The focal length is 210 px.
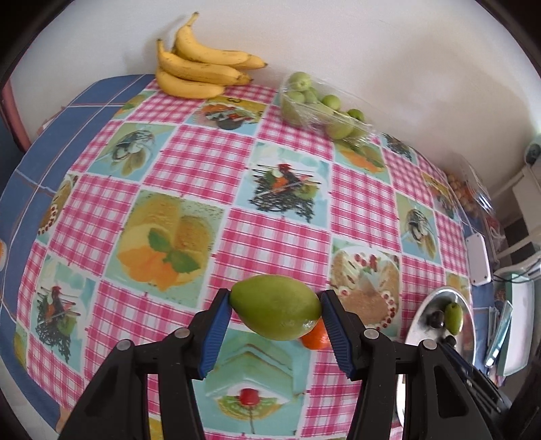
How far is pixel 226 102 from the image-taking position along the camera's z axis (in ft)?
1.035

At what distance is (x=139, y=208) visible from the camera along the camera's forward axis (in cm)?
20.4

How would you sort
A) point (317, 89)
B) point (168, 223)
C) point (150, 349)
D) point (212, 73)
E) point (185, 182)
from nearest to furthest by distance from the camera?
point (150, 349) < point (168, 223) < point (185, 182) < point (212, 73) < point (317, 89)

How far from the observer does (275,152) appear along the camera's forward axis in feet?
0.913

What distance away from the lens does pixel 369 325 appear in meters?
0.211

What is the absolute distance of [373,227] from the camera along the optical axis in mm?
269

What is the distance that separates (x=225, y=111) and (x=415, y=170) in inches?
16.23

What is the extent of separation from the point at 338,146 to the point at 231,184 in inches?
8.01

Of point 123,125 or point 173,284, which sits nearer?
point 173,284

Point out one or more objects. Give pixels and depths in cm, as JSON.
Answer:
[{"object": "orange", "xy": [316, 336], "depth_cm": 16.7}, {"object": "cloth", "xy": [270, 210], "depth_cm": 24.1}, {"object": "green mango", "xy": [276, 306], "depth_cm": 9.8}]

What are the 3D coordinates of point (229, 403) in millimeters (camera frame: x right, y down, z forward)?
(-43, 157, 148)

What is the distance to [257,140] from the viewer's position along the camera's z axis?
0.281m

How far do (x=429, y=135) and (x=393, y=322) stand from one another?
46.0cm

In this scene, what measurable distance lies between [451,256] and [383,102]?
355 millimetres

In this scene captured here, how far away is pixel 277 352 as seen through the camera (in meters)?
0.181

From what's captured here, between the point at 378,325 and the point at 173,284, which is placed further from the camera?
the point at 378,325

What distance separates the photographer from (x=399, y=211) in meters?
0.296

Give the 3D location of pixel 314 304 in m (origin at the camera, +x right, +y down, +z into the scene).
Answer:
(0.021, 0.035, 0.104)
